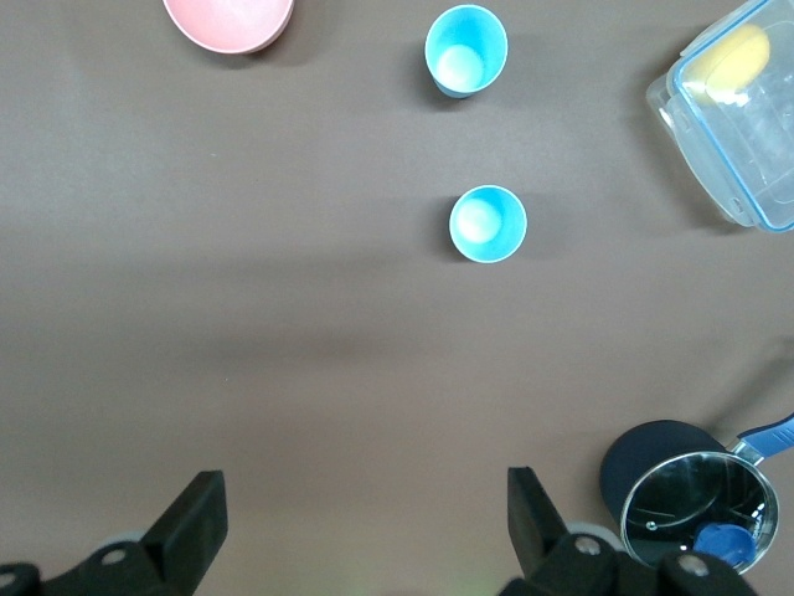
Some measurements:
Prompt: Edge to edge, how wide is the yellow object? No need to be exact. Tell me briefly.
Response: Side to side, the width of the yellow object is about 2 inches.

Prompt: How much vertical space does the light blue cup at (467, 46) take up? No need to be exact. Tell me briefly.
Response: In this pose, the height of the light blue cup at (467, 46) is 2 inches.

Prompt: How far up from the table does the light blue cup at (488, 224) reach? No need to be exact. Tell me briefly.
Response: As it sits, the light blue cup at (488, 224) is 2 inches tall.

